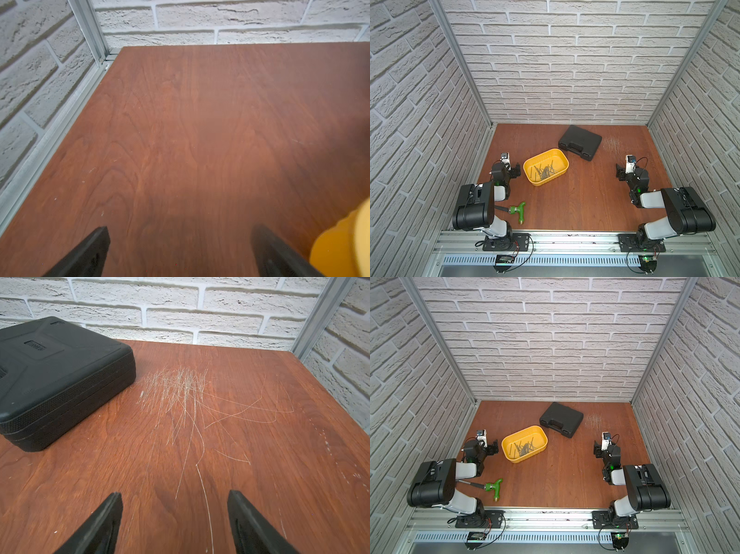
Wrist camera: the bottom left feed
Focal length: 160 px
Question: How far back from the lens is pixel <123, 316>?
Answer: About 39.9 centimeters from the camera.

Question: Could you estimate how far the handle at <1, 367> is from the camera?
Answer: It's about 18.6 centimeters away.

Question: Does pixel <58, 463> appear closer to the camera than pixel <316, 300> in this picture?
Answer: Yes.

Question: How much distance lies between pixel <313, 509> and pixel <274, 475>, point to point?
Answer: About 4.3 centimeters, straight-line.

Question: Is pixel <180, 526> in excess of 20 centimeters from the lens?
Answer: No.

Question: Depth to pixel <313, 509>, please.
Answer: Somewhere near 17.3 centimeters.

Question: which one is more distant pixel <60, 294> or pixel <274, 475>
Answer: Pixel <60, 294> is the farther one.

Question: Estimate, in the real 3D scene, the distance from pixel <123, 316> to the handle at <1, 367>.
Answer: approx 29.3 centimeters

